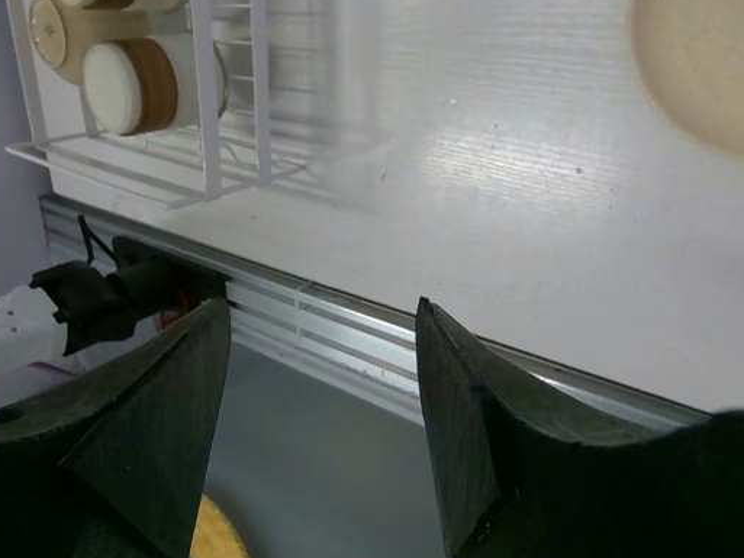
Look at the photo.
**Does hugging the left side of the frame give more or less clearance from the cream plate at pixel x=711, y=32 than hugging the right side?
Options: less | more**
more

**If you covered the left half of this photo with your hand, would most of the cream plate at pixel x=711, y=32 still be visible?
Options: no | yes**
yes

**If the cream cylinder at pixel x=141, y=80 slid sideways at a constant speed, which way, right or left, would get it out of the photo later?
Options: right | left**
right

